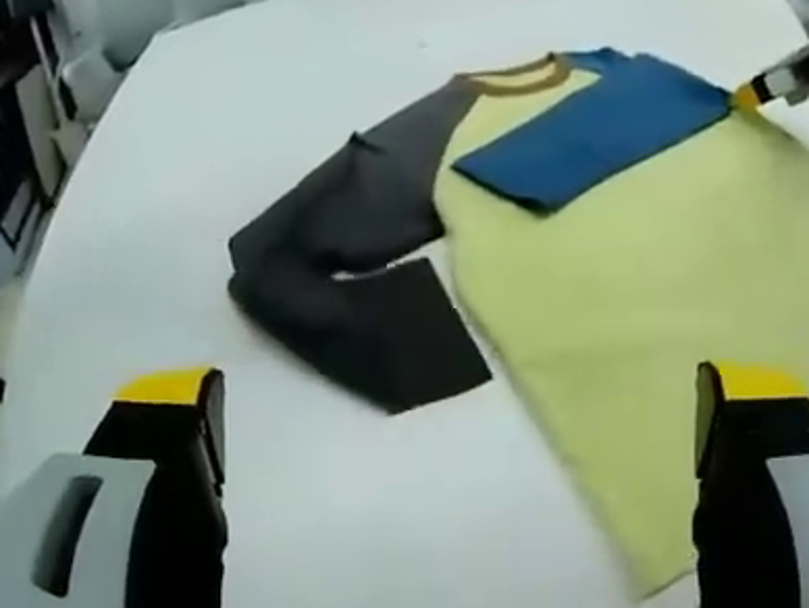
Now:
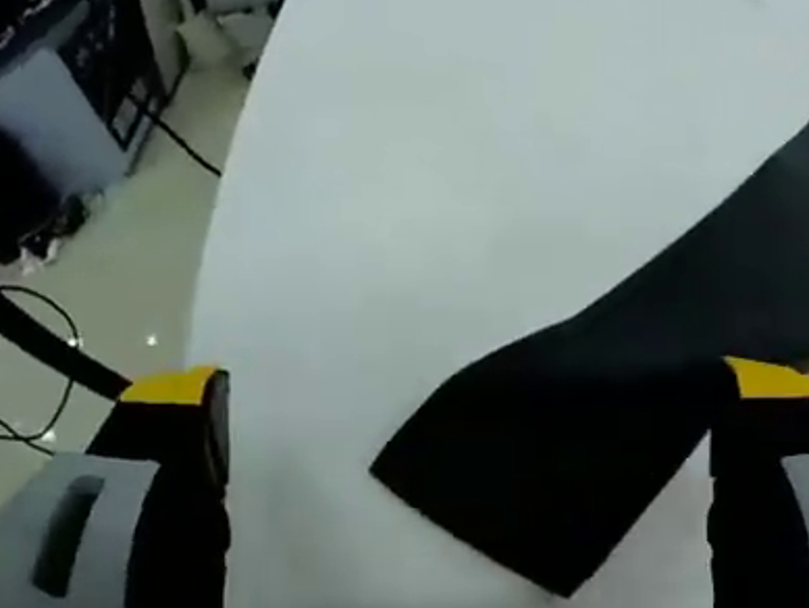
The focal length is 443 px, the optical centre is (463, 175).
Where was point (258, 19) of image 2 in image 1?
hidden
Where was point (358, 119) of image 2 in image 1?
[127, 170]
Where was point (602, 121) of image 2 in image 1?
[242, 151]
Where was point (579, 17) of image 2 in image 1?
[267, 92]
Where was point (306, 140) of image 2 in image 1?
[100, 185]
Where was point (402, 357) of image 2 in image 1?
[113, 269]
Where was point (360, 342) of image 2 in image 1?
[100, 266]
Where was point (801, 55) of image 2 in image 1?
[427, 81]
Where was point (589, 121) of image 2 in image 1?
[236, 152]
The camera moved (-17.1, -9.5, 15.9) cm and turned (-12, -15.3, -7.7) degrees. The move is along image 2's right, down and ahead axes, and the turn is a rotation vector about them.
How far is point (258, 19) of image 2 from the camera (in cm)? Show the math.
Same point in image 1: hidden, so can't triangulate
Depth by eye ≈ 181.8 cm
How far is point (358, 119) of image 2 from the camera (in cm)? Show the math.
Same point in image 1: (127, 170)
Lens distortion: too large to triangulate
Depth by eye ≈ 27.7 cm
